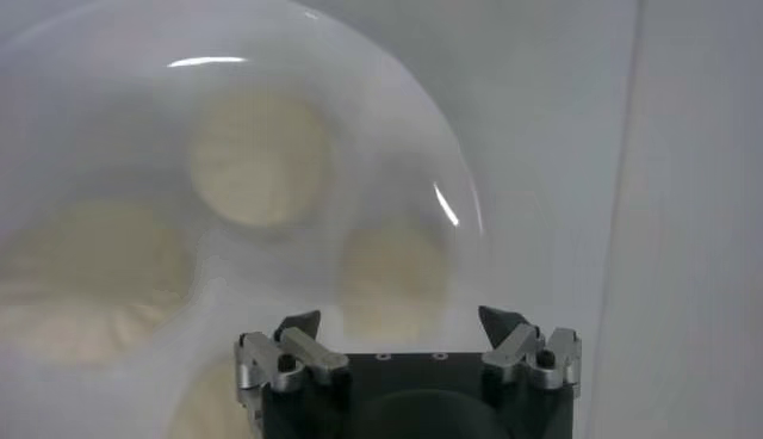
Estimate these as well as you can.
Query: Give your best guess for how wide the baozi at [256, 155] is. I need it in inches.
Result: around 3.2 in
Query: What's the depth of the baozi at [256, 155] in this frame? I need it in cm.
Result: around 23.8 cm
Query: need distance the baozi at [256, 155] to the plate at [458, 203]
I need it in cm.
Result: around 14.0 cm
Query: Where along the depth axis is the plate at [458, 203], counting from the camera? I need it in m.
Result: around 0.282 m
